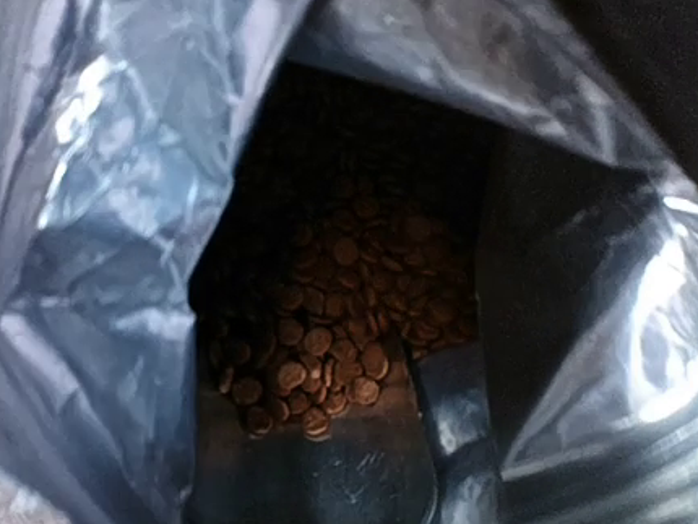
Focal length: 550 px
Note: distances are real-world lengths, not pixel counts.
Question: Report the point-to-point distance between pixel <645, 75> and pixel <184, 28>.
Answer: 3.9 centimeters

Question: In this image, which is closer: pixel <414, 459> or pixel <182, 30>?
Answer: Pixel <182, 30>

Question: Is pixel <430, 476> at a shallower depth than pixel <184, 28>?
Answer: No

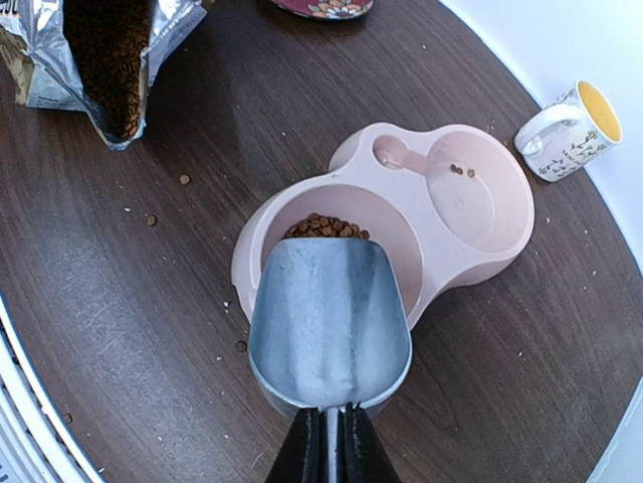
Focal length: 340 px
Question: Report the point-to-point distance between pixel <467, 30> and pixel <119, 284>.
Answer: 58.1 centimeters

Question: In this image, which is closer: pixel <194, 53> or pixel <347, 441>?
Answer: Pixel <347, 441>

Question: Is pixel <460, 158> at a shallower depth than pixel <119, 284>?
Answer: No

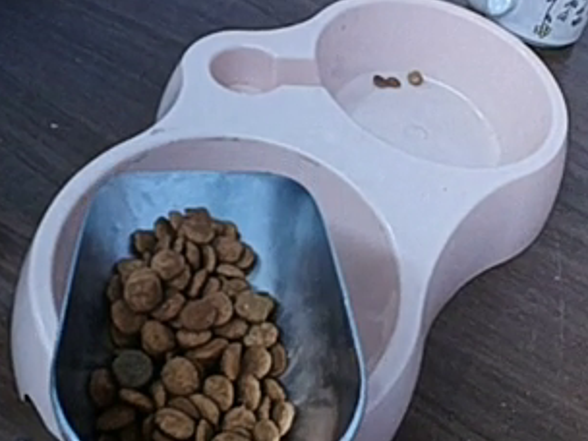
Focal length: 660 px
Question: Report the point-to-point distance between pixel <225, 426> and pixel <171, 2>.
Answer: 32.5 centimeters

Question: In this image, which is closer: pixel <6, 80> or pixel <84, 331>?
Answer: Pixel <84, 331>

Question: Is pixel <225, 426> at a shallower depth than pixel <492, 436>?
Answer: Yes

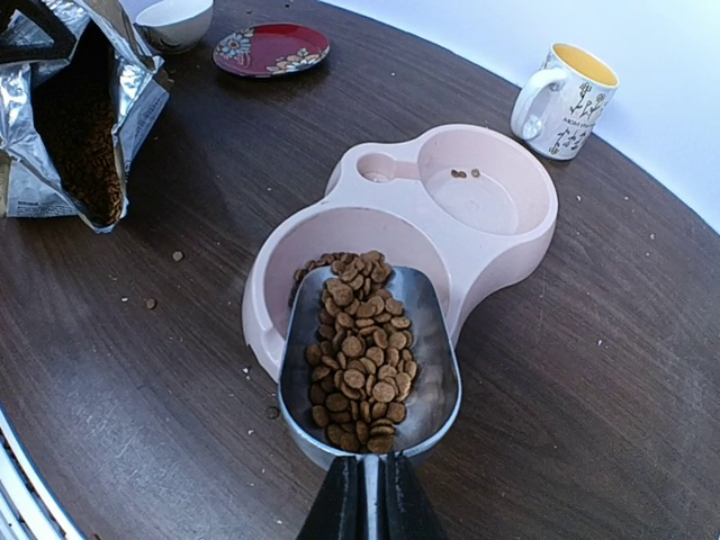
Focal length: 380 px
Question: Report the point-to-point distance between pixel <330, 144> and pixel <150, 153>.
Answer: 19.5 centimeters

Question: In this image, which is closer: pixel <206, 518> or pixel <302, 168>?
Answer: Pixel <206, 518>

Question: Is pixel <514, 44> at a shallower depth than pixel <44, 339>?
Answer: No

